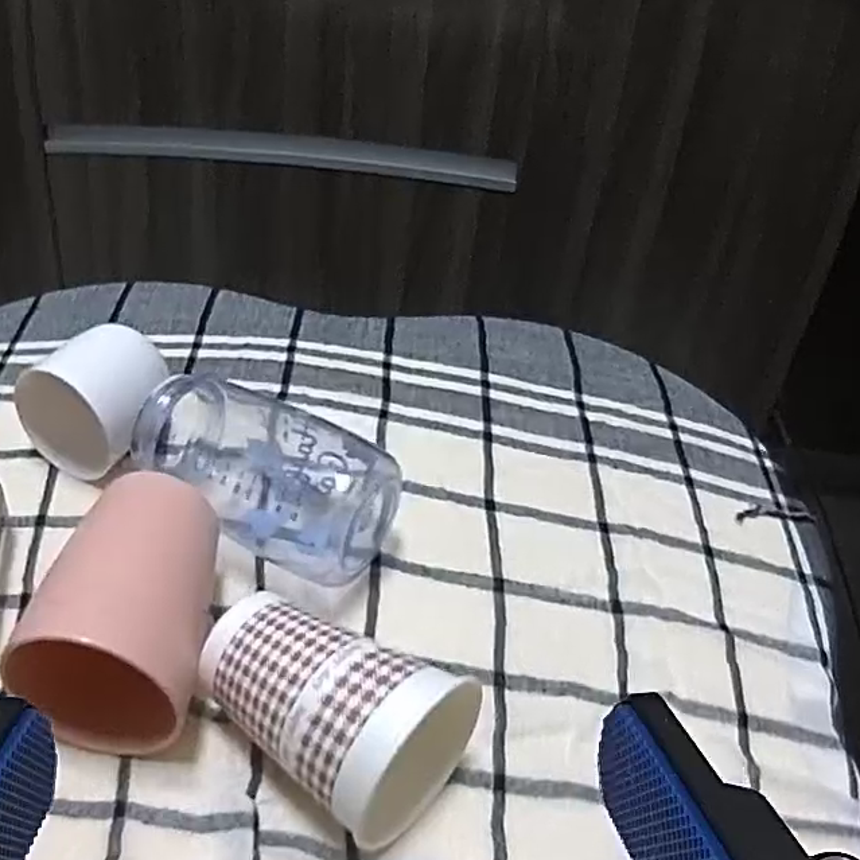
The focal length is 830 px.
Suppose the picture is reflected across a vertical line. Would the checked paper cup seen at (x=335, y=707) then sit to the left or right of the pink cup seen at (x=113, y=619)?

left

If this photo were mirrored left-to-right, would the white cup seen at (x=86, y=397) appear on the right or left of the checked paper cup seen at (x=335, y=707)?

right

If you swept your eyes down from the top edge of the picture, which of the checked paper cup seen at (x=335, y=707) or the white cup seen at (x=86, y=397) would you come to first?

the white cup

